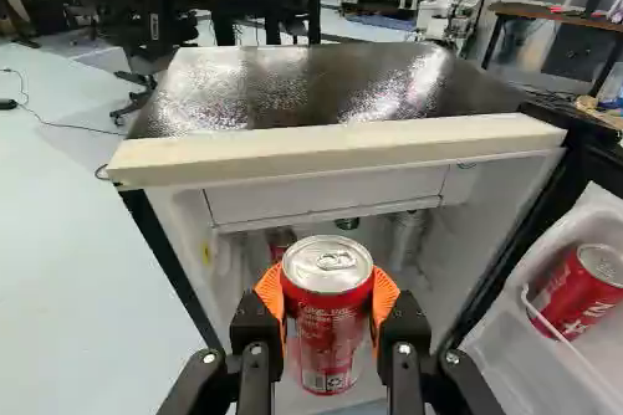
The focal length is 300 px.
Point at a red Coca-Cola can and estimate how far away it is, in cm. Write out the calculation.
Position in the image: (595, 275)
Edge pixels: (549, 322), (620, 251)
Apparent size = sqrt((620 - 549)^2 + (322 - 251)^2) = 100 px
Real size: about 9.4 cm
Distance from the camera = focal length * real size / apparent size = 300 * 9.4 / 100 = 28.2 cm
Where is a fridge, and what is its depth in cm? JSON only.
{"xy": [611, 408], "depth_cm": 27.3}
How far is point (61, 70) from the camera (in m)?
2.819
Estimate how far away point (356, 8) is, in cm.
518.0
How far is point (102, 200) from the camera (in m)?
1.433
